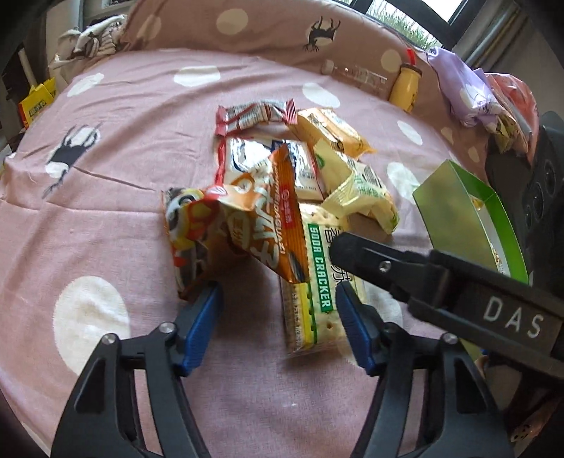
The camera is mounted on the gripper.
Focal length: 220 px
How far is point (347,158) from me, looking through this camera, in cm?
18.2cm, roughly.

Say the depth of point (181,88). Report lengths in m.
Close to 0.215m.

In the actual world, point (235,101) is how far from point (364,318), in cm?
Looks like 26.3cm.

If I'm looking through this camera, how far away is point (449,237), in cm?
About 19.1cm.

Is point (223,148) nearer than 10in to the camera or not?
Yes

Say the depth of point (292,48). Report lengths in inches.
The depth is 14.5in.

